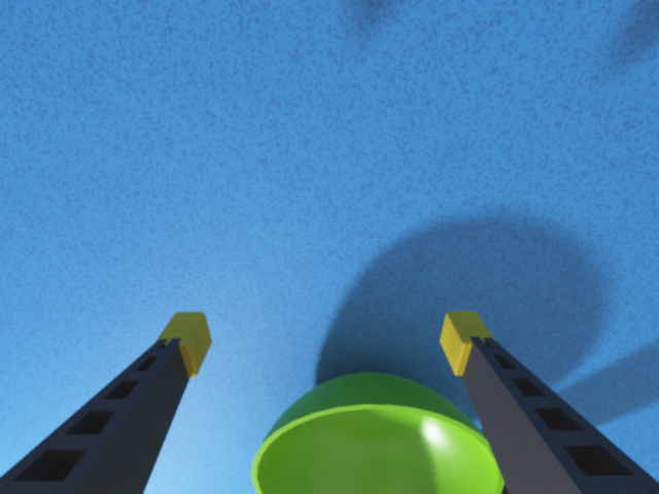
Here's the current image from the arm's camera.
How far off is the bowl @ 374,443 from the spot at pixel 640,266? 18.4 cm
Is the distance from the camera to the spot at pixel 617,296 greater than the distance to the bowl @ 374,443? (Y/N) N
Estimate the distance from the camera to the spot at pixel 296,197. 13.6 cm
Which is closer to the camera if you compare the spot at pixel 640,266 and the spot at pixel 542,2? the spot at pixel 542,2
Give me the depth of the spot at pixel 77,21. 11.0 cm
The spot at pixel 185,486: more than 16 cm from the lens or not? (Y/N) Y
